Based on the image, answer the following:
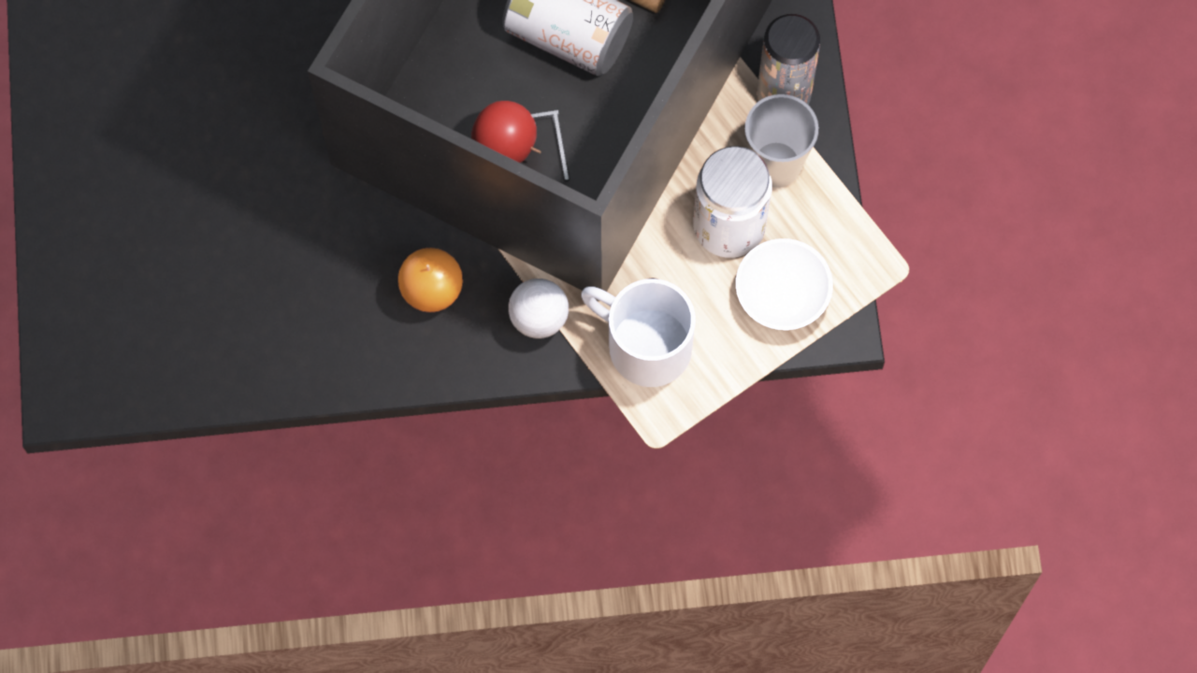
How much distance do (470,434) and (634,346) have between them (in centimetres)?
73.3

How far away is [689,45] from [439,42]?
34.0cm

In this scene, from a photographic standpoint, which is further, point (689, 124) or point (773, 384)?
point (773, 384)

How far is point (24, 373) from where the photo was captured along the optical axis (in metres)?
2.61

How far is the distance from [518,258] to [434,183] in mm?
126

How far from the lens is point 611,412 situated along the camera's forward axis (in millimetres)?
3318

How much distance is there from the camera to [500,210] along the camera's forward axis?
254.3cm

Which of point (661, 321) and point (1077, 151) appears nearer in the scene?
point (661, 321)

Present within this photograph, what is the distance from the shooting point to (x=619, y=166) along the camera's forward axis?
243.6cm

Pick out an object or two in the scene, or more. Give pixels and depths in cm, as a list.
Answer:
- ball [538,307]: 256.8 cm
- hex key [558,139]: 267.4 cm

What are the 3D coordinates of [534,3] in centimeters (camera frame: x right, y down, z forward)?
(-6.2, -32.3, 265.0)

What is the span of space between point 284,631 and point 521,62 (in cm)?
91.3

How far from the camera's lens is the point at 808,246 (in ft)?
8.57

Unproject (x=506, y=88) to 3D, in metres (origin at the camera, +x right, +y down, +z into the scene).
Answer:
(-0.091, -0.245, 2.699)

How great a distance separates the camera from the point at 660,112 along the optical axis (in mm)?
2453

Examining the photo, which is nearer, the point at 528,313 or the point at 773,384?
the point at 528,313

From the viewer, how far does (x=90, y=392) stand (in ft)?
8.54

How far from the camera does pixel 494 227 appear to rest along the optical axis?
8.517ft
